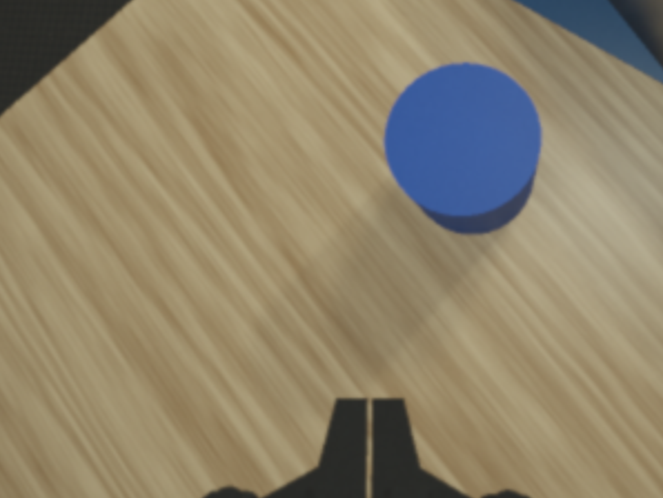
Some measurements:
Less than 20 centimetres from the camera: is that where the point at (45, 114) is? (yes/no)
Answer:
No.
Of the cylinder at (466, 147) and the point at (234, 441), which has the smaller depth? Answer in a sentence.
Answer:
Out of the cylinder at (466, 147) and the point at (234, 441), closest to the camera is the cylinder at (466, 147).
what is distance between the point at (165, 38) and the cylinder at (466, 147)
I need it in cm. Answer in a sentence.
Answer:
From the point at (165, 38) to the cylinder at (466, 147) it is 16.2 centimetres.
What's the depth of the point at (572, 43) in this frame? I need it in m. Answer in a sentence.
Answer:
The distance between the lens and the point at (572, 43) is 0.268 metres.
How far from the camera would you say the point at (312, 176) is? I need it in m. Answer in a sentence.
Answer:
The distance between the lens and the point at (312, 176) is 0.290 metres.
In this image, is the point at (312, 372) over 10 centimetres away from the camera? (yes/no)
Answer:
Yes.
